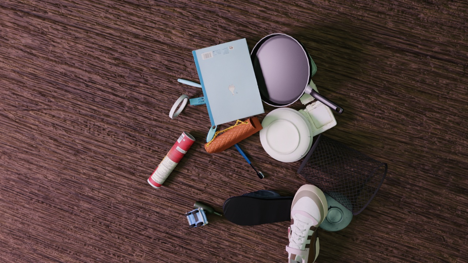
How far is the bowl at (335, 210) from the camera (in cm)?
109.8
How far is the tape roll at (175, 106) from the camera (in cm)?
112.9
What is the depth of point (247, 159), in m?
1.139
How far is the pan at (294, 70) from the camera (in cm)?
102.4
